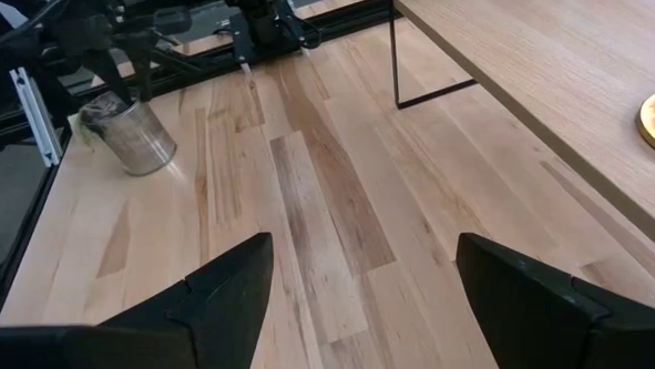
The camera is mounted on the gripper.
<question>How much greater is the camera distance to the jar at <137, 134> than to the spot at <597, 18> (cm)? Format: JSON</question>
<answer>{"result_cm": 21.9}</answer>
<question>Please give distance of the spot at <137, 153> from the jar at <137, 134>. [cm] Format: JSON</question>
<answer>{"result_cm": 2.7}</answer>
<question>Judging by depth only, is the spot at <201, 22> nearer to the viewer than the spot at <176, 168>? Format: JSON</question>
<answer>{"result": false}</answer>
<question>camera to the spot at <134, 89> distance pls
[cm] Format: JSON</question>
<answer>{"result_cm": 47.5}</answer>
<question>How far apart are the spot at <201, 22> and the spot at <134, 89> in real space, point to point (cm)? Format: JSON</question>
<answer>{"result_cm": 42.1}</answer>
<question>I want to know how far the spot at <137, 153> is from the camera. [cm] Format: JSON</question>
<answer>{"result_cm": 49.4}</answer>
